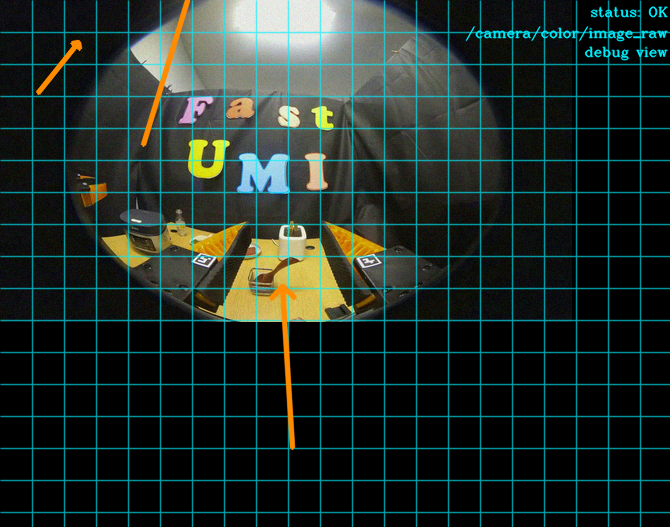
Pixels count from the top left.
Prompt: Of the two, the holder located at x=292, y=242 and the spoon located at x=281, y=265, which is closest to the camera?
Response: the spoon

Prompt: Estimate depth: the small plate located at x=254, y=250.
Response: 60.2 cm

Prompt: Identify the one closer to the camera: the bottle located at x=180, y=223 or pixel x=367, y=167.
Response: the bottle located at x=180, y=223

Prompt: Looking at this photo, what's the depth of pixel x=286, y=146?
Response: 104.7 cm

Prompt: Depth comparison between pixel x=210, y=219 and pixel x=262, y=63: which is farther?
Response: pixel x=262, y=63

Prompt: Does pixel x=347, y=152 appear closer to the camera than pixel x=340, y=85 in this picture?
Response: yes

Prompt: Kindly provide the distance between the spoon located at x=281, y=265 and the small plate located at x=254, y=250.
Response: 41.2 cm

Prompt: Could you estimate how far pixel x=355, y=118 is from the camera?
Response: 109.9 cm

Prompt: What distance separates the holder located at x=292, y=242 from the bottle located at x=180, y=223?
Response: 65.2 cm

